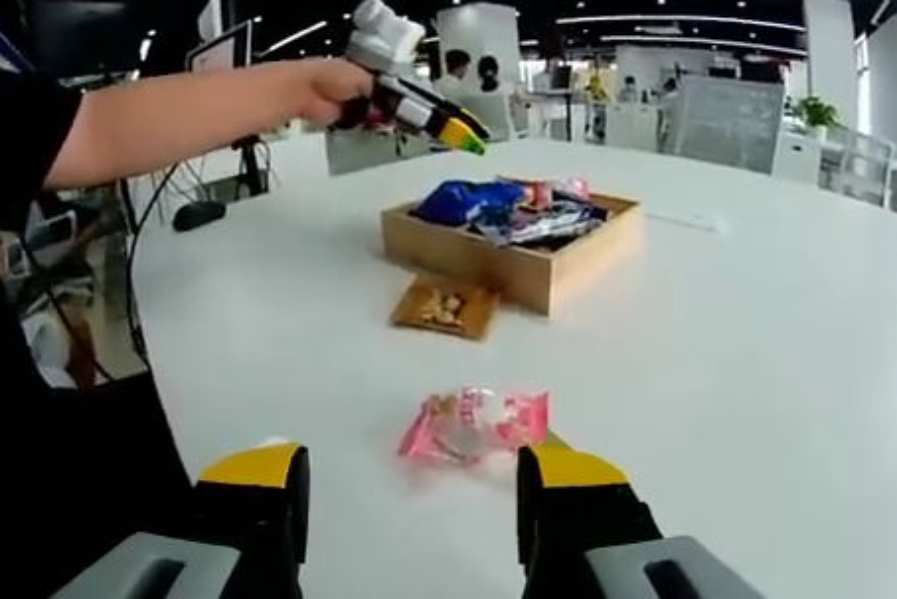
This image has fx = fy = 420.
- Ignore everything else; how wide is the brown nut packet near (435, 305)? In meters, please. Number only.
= 0.071
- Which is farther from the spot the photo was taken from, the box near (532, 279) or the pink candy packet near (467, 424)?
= box
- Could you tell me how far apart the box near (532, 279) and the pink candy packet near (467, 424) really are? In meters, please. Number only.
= 0.151
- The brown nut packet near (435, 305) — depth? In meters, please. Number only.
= 0.310
